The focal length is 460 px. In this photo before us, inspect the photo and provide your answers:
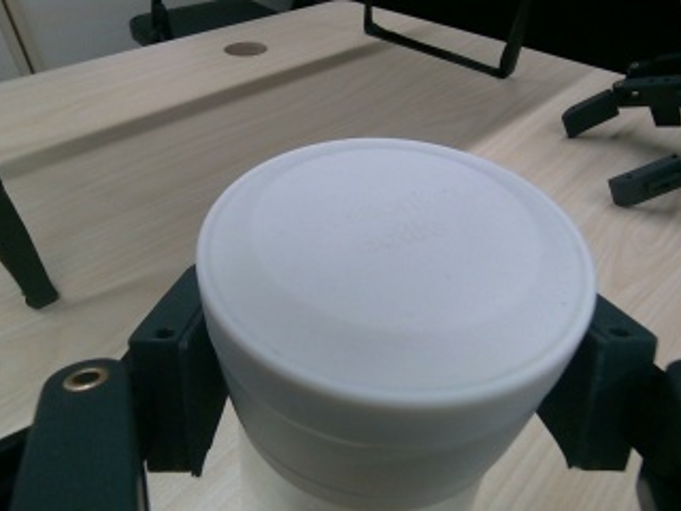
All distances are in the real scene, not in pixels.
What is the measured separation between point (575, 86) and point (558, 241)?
0.463m

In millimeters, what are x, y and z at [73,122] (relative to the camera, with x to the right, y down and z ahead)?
(-224, -112, 378)

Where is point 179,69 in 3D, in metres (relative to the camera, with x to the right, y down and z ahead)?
(-0.168, -0.195, 0.475)

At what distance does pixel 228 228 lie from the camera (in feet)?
0.237

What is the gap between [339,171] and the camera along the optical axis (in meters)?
0.084

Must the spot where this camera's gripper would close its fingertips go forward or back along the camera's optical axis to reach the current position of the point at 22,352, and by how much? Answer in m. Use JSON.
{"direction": "forward", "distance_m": 0.087}

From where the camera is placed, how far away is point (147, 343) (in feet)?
0.228

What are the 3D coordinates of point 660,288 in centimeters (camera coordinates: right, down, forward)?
(16.6, 1.7, 24.4)

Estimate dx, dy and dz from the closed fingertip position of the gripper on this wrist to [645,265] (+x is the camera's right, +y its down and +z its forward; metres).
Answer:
(0.162, -0.002, 0.144)

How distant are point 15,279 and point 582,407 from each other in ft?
0.766

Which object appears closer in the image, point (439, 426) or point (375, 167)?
point (439, 426)

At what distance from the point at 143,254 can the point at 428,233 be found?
21.7cm

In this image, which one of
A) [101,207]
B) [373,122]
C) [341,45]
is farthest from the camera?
[341,45]

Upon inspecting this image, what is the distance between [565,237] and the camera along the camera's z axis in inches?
2.93

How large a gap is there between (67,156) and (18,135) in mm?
64

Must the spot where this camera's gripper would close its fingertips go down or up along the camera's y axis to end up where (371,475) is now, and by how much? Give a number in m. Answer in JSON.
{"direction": "down", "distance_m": 0.024}

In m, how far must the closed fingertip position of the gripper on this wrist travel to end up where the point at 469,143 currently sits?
0.280

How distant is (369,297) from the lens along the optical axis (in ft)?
0.210

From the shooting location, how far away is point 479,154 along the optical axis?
34.7cm

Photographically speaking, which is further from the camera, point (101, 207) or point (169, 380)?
point (101, 207)

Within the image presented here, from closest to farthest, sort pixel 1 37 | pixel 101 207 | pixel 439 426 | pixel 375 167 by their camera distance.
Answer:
pixel 439 426 < pixel 375 167 < pixel 101 207 < pixel 1 37

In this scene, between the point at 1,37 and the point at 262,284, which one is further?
the point at 1,37

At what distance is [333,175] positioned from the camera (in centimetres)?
8.3

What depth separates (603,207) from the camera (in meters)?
0.299

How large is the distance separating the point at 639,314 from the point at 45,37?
159.3 centimetres

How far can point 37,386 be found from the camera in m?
0.188

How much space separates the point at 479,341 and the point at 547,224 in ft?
0.093
